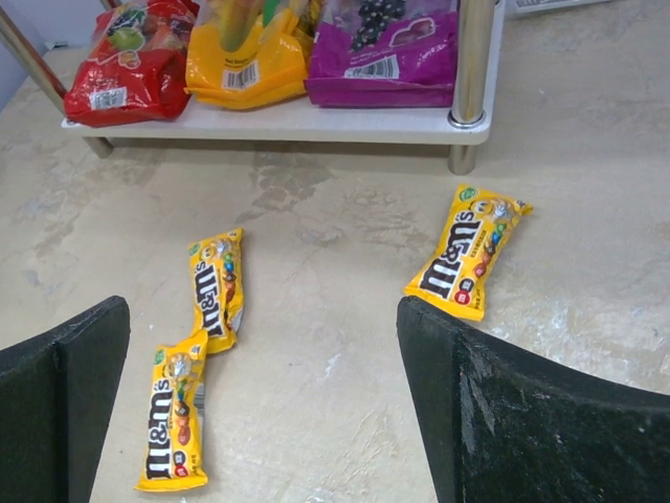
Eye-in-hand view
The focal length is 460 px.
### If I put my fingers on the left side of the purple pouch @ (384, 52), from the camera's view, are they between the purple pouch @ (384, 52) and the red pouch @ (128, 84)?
yes

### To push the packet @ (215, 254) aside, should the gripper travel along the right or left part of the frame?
left

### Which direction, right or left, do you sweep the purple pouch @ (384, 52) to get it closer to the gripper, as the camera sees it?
left

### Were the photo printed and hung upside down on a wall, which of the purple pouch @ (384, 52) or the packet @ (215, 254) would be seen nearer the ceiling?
the packet

